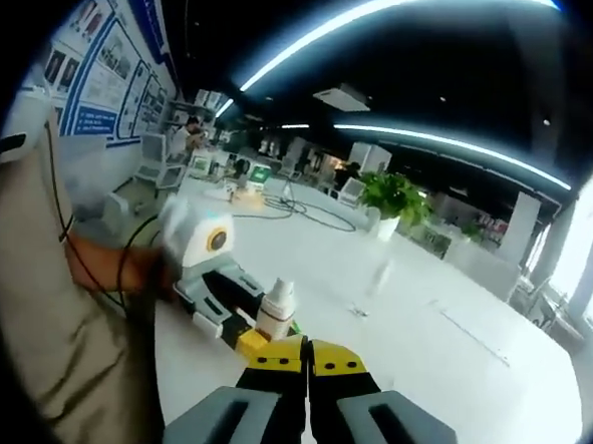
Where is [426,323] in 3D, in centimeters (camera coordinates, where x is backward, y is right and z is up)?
(-35.2, 27.4, -21.2)

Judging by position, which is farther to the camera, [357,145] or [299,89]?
[357,145]

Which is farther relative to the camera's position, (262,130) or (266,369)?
(262,130)

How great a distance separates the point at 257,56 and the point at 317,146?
2.673 metres

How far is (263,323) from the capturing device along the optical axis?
0.581ft

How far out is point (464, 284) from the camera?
68.5 cm

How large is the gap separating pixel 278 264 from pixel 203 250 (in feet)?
0.823

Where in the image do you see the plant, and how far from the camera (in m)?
(389,197), 0.829 m

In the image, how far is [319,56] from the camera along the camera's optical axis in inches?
98.45

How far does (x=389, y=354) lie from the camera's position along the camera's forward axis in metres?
0.251

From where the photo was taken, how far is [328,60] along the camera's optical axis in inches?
99.90

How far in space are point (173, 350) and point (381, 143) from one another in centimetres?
565.6

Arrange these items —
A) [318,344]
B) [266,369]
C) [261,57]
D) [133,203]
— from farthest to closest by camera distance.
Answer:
1. [261,57]
2. [133,203]
3. [318,344]
4. [266,369]

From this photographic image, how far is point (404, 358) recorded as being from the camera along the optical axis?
245 mm

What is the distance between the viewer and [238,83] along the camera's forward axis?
4175 millimetres

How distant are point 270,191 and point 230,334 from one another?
41.26 inches

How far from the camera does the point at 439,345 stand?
0.283 meters

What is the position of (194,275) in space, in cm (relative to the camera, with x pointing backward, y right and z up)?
(-20.1, -10.9, -5.4)
